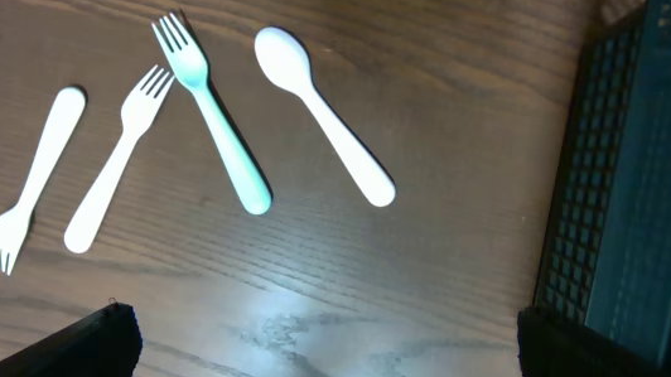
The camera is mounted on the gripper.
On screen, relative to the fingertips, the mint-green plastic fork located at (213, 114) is higher.
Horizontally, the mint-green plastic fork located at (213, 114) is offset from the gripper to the left.
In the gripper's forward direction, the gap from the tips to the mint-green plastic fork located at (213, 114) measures 23.0 centimetres.
